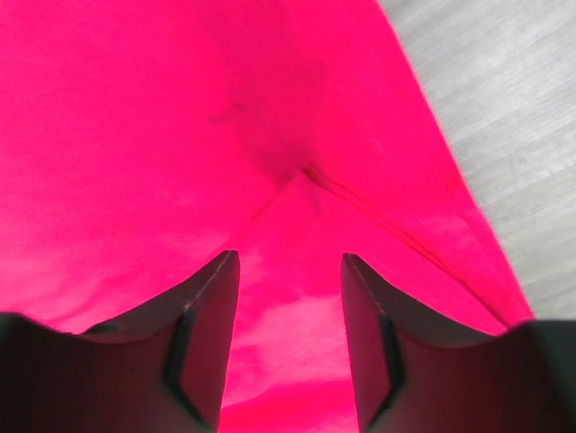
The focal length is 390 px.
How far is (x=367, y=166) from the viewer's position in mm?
167

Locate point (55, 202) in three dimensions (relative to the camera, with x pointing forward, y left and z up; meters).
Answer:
(0.193, 0.115, 0.007)

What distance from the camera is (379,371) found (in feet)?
0.272

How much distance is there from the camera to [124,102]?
165mm

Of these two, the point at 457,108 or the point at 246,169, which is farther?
the point at 246,169

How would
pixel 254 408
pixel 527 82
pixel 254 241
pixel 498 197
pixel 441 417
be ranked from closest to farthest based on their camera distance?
pixel 441 417
pixel 527 82
pixel 498 197
pixel 254 241
pixel 254 408

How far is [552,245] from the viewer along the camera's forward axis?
0.577 feet

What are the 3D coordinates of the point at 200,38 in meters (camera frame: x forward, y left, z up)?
(0.150, 0.034, 0.069)

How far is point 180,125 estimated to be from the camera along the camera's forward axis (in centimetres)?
16.8

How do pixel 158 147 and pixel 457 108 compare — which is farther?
pixel 158 147

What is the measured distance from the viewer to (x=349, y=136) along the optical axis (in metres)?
0.162

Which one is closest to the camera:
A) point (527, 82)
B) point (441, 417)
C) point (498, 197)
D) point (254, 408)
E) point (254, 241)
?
point (441, 417)

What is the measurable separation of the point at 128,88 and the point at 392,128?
110mm

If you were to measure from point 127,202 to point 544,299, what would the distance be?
8.31 inches

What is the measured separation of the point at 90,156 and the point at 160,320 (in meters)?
0.126

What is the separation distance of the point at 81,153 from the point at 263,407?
18.5 centimetres

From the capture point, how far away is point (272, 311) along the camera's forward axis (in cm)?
21.2

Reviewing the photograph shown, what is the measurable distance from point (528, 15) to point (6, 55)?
0.202 meters

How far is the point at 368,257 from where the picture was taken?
190mm

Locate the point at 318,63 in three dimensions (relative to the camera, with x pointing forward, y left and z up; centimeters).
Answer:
(14.9, -1.2, 5.9)

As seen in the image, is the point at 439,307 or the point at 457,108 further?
the point at 439,307

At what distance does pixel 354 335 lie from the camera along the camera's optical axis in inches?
4.62

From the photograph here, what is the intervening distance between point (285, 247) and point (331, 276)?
0.029 metres
